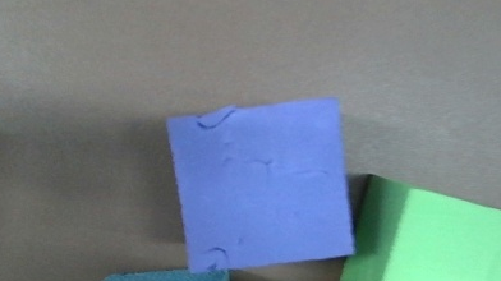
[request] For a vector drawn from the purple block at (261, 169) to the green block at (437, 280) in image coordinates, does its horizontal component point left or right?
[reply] right
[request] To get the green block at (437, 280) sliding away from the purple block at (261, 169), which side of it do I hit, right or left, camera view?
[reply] left
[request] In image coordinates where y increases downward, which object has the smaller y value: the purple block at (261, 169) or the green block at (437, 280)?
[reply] the purple block
